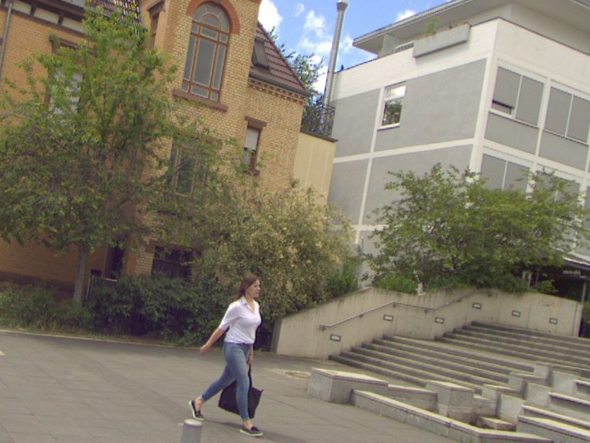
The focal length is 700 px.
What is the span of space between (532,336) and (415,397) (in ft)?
25.9

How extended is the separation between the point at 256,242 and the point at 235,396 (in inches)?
417

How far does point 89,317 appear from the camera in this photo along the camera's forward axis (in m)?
15.8

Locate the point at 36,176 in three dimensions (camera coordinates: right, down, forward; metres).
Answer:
(-5.64, -0.99, 14.66)

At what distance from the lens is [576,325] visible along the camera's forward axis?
78.8 feet

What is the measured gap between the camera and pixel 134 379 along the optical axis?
412 inches

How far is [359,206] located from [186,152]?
48.6 feet

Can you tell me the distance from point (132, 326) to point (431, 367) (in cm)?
736

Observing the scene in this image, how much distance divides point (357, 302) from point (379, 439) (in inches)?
423

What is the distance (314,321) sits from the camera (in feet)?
61.2

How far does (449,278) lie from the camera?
2185 centimetres

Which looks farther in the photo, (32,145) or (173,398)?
(32,145)

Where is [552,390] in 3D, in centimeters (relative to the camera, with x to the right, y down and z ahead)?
(507, 331, 1508)

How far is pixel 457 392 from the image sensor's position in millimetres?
13368

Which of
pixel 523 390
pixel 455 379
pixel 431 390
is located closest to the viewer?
pixel 431 390

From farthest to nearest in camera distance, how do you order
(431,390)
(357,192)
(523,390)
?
(357,192) → (523,390) → (431,390)

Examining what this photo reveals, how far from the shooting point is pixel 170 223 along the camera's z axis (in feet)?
54.9

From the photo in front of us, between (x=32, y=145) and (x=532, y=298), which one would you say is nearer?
(x=32, y=145)

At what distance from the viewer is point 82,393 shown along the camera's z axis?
8426mm

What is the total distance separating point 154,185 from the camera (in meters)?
16.2

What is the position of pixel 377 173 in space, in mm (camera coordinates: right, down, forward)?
(3639, -2067, 33702)

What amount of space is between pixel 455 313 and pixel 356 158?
15.1 m
